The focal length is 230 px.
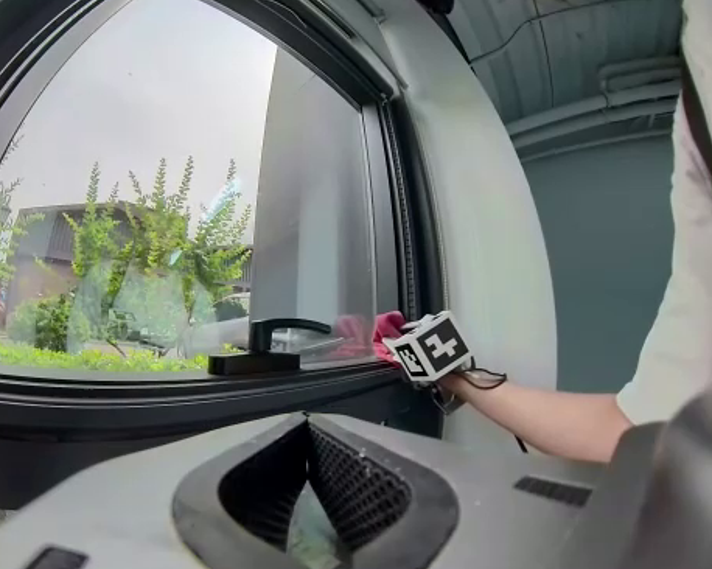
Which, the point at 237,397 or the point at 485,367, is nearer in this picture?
the point at 237,397

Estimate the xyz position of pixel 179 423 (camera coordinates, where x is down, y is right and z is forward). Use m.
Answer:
(0.107, -0.129, 0.128)

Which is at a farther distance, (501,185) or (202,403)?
(501,185)

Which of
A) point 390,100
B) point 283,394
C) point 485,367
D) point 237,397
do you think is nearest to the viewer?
point 237,397

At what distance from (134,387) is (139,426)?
0.036 metres

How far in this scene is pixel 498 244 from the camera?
1.615 ft

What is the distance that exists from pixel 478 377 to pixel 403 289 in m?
0.258

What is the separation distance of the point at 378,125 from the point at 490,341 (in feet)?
2.029

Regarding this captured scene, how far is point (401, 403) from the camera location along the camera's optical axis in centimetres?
43.9

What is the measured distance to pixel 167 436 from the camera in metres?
0.123

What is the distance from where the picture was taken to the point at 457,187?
1.811 feet

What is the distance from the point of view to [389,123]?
60.1cm

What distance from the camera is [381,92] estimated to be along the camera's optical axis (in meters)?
0.607

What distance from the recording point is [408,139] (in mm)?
605

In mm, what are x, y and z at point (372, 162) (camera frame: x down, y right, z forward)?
(-328, 53, 607)

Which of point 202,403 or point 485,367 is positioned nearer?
point 202,403

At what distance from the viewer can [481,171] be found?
0.524 metres

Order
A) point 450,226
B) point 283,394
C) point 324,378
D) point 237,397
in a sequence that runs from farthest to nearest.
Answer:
1. point 450,226
2. point 324,378
3. point 283,394
4. point 237,397

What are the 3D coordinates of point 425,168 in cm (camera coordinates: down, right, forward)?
(-30.1, 18.8, 59.3)

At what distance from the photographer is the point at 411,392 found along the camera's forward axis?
47.1cm

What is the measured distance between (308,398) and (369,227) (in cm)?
46.5

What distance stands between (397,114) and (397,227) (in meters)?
0.381

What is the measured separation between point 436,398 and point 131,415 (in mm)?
404
